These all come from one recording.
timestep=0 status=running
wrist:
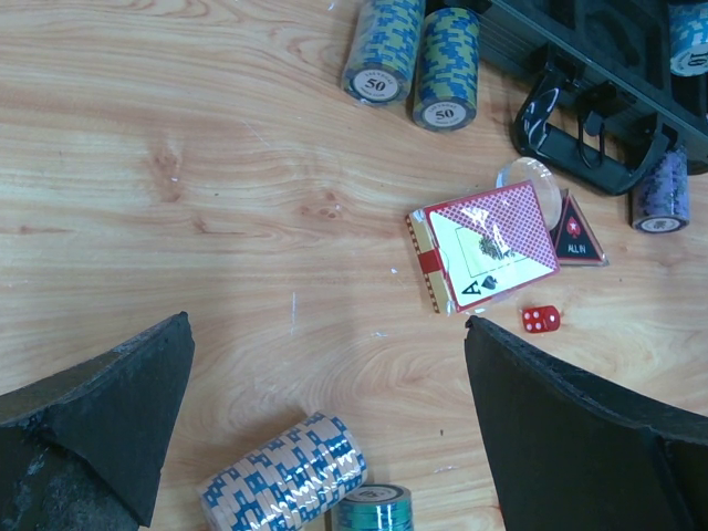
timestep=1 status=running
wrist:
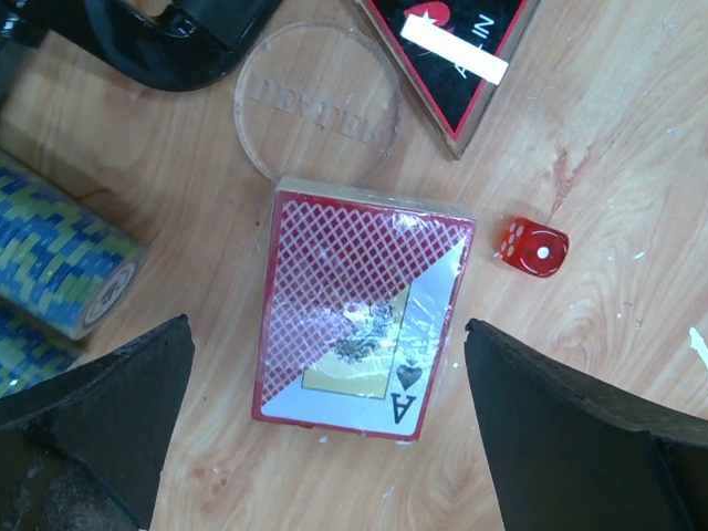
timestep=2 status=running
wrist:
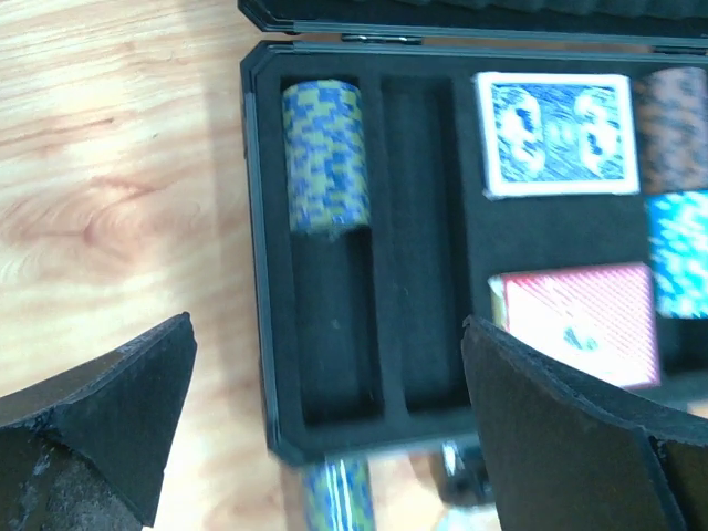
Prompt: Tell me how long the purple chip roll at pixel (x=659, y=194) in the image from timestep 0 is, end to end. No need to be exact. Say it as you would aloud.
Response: Sixty millimetres.

